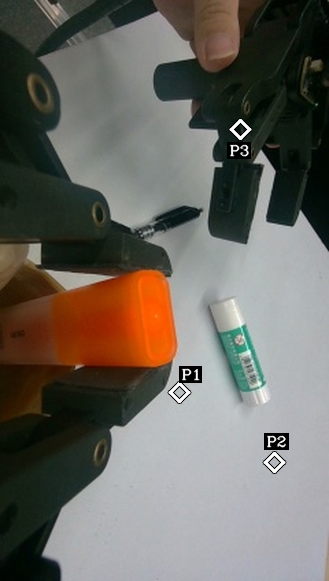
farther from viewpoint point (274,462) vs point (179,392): point (274,462)
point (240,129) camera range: 14 centimeters
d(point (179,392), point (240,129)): 18 centimeters
